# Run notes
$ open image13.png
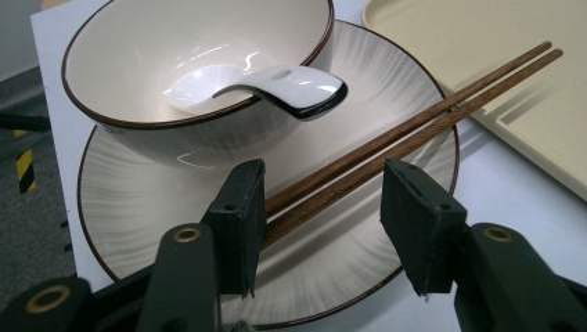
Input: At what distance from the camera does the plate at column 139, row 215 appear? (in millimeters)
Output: 150 mm, roughly.
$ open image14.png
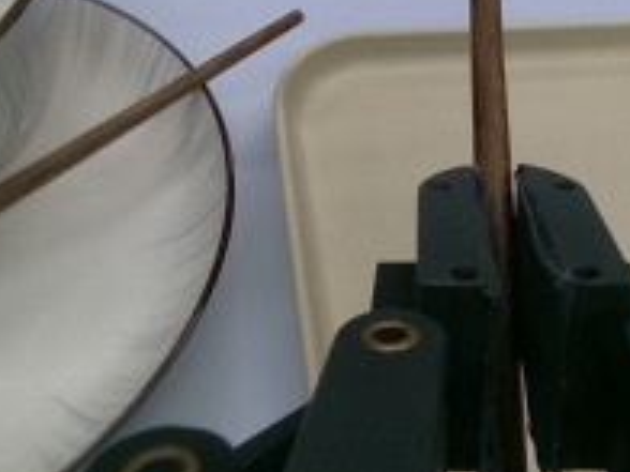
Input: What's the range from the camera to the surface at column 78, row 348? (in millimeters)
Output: 182 mm or so.
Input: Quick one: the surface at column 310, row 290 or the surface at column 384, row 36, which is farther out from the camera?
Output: The surface at column 384, row 36, by depth.
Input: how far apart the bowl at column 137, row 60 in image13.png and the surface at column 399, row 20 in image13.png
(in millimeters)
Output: It comes to 183 mm.
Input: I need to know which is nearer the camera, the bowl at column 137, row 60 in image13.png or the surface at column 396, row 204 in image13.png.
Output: The surface at column 396, row 204 in image13.png is closest.
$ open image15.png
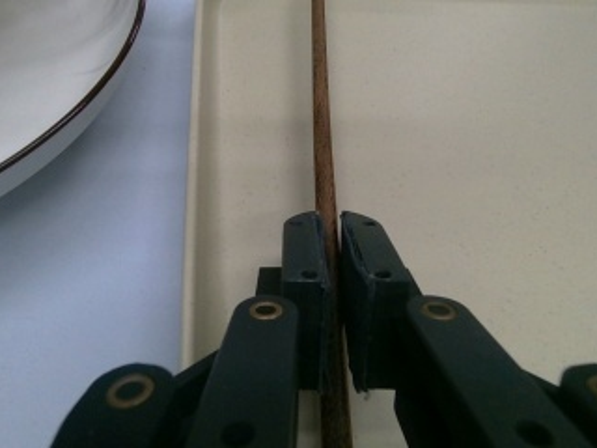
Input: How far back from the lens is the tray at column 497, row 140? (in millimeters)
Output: It's 148 mm away.
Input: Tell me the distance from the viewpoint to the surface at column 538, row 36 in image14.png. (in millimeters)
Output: Estimated at 249 mm.
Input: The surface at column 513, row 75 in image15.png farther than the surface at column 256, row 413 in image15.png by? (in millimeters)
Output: 118 mm more distance.
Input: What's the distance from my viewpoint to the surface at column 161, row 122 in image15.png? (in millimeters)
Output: About 138 mm from the camera.
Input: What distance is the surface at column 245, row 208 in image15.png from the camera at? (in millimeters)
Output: I'd estimate 121 mm.
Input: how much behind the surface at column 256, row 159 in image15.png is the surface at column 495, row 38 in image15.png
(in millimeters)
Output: Something like 50 mm.
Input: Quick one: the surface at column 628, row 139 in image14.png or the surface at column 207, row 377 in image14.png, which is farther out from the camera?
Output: The surface at column 628, row 139 in image14.png is the farther one.
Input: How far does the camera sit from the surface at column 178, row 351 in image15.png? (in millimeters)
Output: 101 mm, roughly.
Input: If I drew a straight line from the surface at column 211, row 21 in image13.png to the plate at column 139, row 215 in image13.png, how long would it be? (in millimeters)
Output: It comes to 112 mm.
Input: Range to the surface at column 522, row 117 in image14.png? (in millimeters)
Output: The depth is 235 mm.
